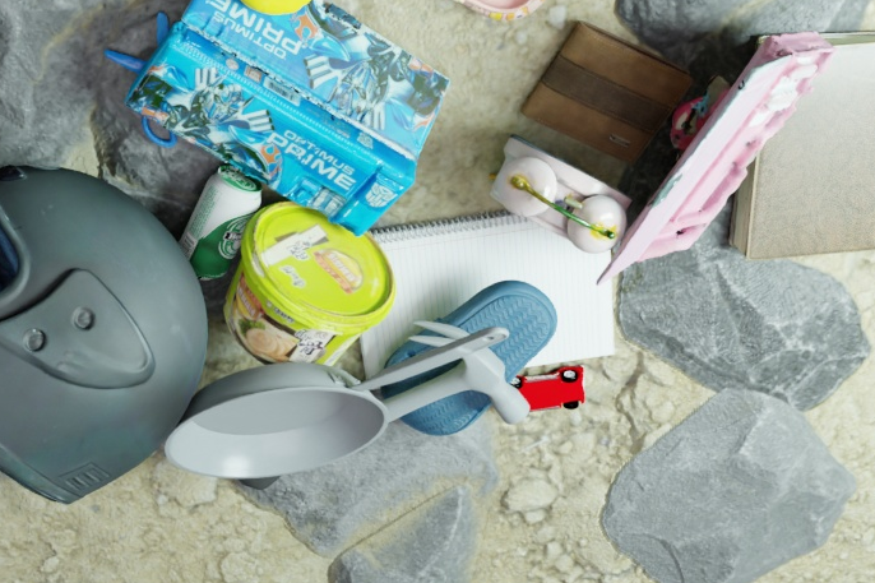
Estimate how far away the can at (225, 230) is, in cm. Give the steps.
Opposite edges: (246, 176), (197, 277)
True size ~ 10.2 cm
Size in the image = sqrt((246 - 197)**2 + (277 - 176)**2) = 112 px
Focal length ~ 1170 px
Distance from the camera = focal length * true size / size in the image = 1170 * 10.2 / 112 = 106.6 cm
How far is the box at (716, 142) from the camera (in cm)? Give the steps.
Opposite edges: (790, 33), (606, 280)
True size ~ 25.7 cm
Size in the image = sqrt((790 - 606)**2 + (280 - 33)**2) = 308 px
Distance from the camera = focal length * true size / size in the image = 1170 * 25.7 / 308 = 97.6 cm
